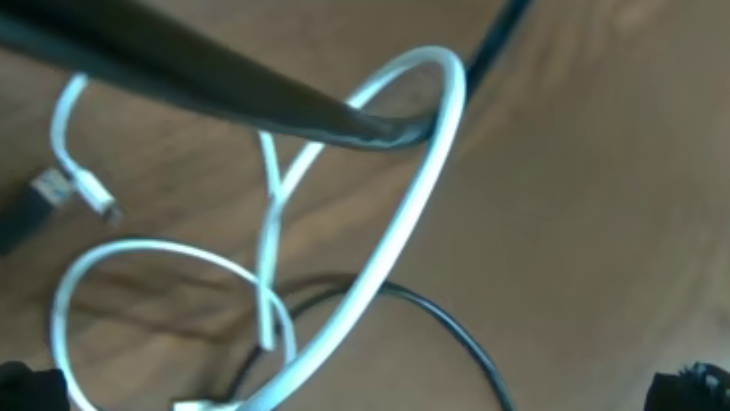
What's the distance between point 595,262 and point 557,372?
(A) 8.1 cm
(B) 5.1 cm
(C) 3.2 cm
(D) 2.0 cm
(A)
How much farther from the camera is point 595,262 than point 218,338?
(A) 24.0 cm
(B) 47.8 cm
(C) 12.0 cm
(C)
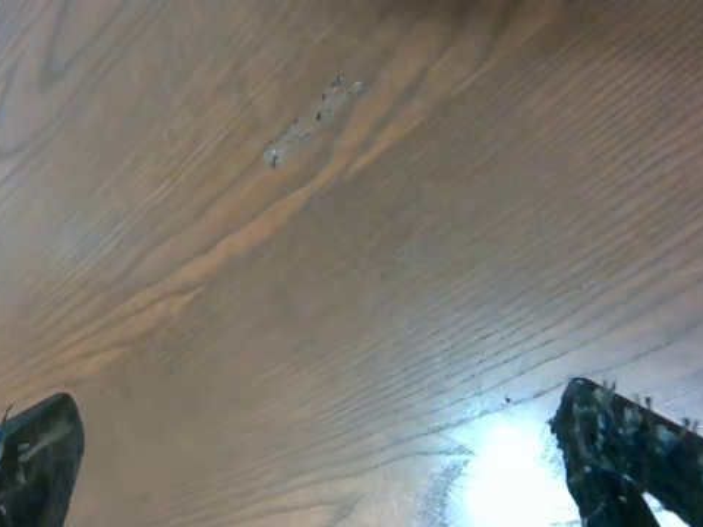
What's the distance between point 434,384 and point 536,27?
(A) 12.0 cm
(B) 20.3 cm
(B)
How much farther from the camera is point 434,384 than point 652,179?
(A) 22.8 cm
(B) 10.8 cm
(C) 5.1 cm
(C)
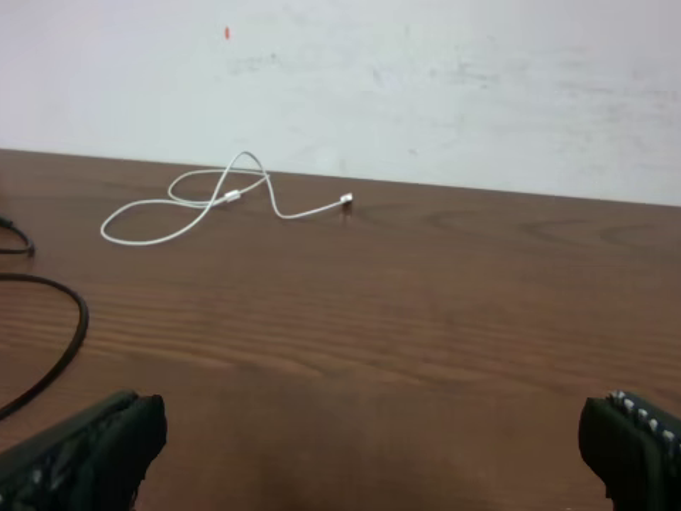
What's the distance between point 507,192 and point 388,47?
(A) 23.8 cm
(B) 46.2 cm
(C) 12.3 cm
(A)
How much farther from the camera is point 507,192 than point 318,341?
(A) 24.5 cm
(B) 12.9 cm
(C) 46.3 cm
(A)
